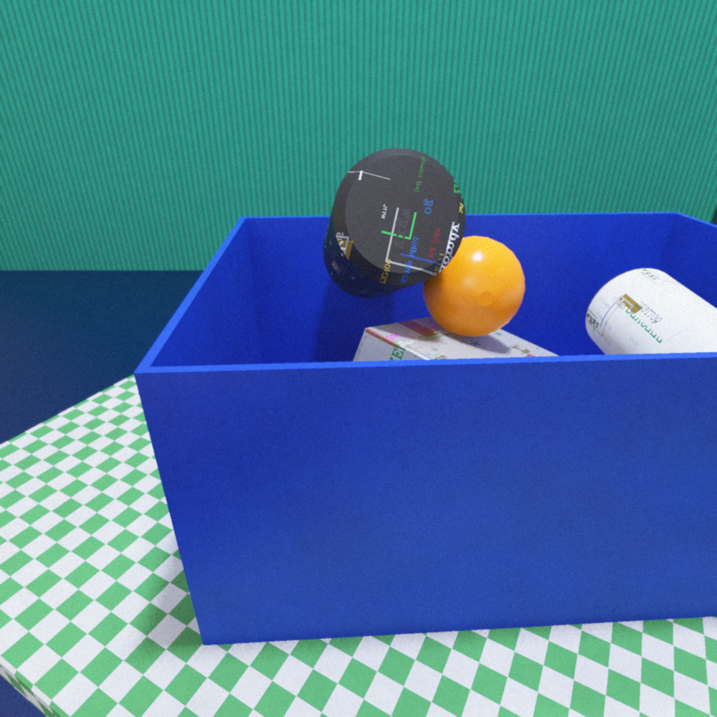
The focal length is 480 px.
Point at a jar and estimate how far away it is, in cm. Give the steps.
Position in the image: (393, 223)
Opposite edges: (332, 209), (461, 242)
Size in pixels = √((461 - 332)² + (242 - 209)²) = 133 px
True size ≈ 7.1 cm
Depth = focal length × true size / size in pixels = 480 × 7.1 / 133 = 25.6 cm
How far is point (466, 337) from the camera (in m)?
0.339
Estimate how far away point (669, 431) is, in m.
0.209
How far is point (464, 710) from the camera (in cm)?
23.4
